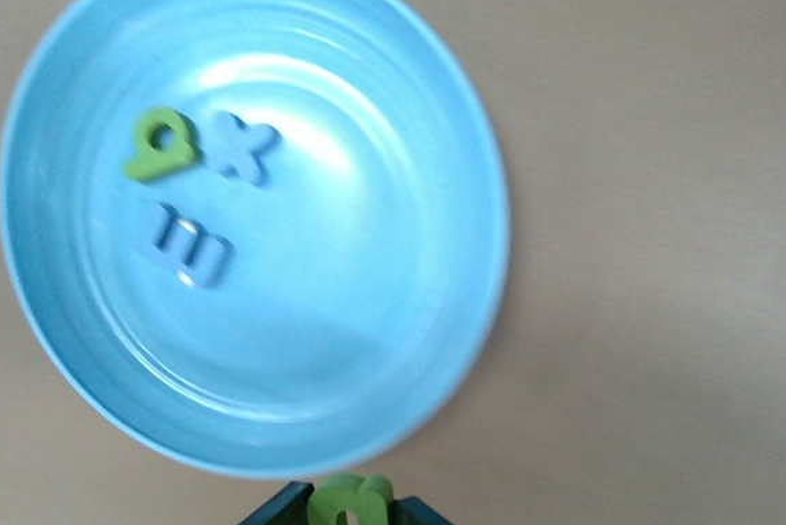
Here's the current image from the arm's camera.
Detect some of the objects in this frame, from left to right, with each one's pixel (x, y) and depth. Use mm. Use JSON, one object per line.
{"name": "blue letter m", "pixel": [179, 244], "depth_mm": 220}
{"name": "blue letter x", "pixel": [236, 148], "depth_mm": 208}

